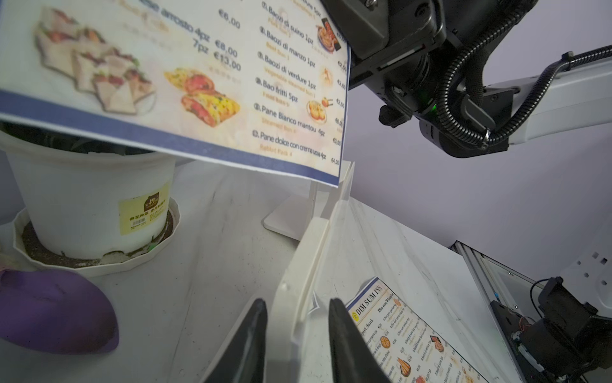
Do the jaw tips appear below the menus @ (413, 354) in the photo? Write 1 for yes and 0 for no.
0.

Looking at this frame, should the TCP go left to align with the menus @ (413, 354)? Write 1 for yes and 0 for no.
0

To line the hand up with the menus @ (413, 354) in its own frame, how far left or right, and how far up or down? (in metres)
In the gripper frame, pointing the fingers straight at the menus @ (413, 354) calls for a shift of 0.160 m right and 0.248 m down.

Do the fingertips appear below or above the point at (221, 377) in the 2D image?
The fingertips appear above the point at (221, 377) in the 2D image.

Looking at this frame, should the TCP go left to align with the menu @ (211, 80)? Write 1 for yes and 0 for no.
1

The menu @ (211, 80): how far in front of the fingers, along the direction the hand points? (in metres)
The forward offset of the menu @ (211, 80) from the gripper's fingertips along the gripper's axis is 0.029 m.

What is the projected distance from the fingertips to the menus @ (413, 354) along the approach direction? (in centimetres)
Ignoring sideways offset, the menus @ (413, 354) is ahead of the fingertips along the tool axis by 11.1 cm.

